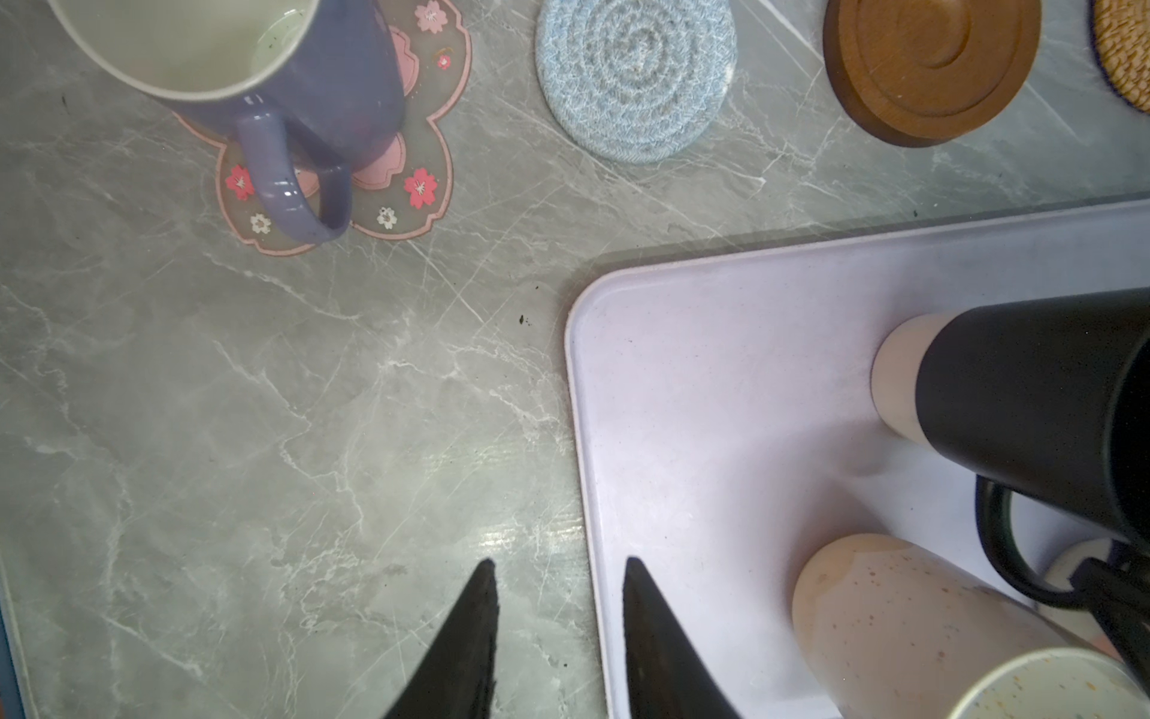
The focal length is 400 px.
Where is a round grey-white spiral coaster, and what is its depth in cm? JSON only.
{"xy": [636, 61], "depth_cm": 20.7}
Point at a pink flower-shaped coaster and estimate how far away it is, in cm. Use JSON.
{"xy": [401, 190], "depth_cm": 21.1}
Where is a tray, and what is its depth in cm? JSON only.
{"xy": [740, 455], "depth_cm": 22.7}
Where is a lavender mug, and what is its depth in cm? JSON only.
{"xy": [281, 73], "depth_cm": 12.5}
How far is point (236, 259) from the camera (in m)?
0.212
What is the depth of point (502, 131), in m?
0.213
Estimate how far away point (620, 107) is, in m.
0.209
